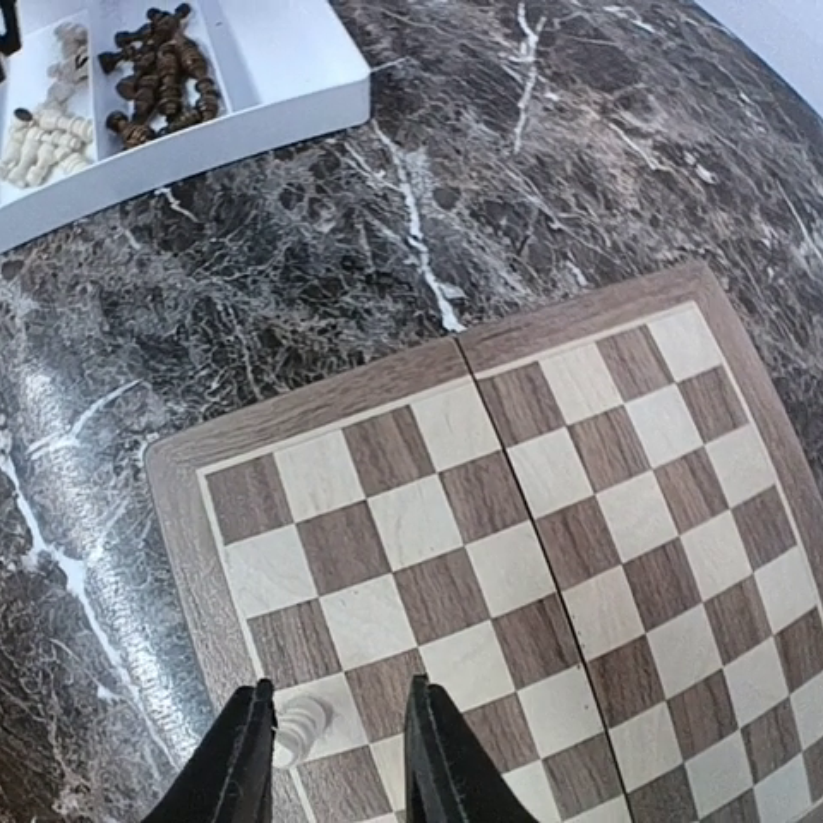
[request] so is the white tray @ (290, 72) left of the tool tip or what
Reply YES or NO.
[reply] YES.
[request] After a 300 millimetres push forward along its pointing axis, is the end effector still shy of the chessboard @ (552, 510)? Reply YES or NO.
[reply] NO.
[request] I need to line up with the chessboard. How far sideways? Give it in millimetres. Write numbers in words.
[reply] Right by eighty-five millimetres.
